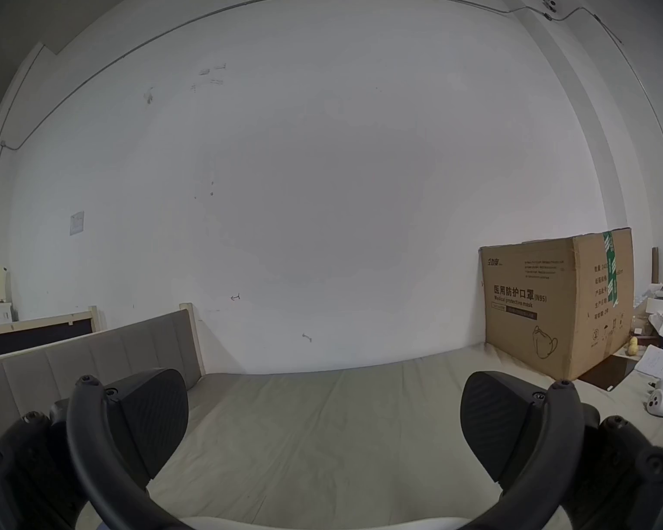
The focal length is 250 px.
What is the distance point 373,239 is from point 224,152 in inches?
35.59

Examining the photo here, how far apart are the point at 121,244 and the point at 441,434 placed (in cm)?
180.6

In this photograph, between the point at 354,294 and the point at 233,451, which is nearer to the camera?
the point at 233,451

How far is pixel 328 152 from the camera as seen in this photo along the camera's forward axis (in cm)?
113.8

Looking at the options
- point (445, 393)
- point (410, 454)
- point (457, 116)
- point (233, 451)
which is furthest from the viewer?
point (457, 116)

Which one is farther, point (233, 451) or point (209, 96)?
point (209, 96)

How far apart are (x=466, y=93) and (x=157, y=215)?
1974mm

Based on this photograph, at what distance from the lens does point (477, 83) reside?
1.10 m

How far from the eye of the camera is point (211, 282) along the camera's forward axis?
1150 mm

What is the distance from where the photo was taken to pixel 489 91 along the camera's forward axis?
3.618 feet

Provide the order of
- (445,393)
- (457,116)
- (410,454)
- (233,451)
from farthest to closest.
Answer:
(457,116) > (445,393) > (233,451) > (410,454)

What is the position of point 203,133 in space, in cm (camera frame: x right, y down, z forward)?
(-72.9, -74.8, 114.8)

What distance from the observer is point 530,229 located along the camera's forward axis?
1.12 metres

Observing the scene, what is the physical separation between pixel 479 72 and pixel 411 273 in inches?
56.72

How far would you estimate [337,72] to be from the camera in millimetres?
1132

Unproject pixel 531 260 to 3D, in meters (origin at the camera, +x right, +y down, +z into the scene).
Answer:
(0.766, -0.009, 0.745)

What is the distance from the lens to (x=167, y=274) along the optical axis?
3.779 feet

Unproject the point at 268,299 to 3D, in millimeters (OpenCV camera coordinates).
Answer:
(-299, 167, 1146)

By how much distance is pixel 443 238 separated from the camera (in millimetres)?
1133

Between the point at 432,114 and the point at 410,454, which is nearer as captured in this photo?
the point at 410,454

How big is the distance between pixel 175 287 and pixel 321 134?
1123 mm

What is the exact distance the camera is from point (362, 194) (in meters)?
1.14

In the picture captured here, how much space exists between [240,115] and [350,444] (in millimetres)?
1553
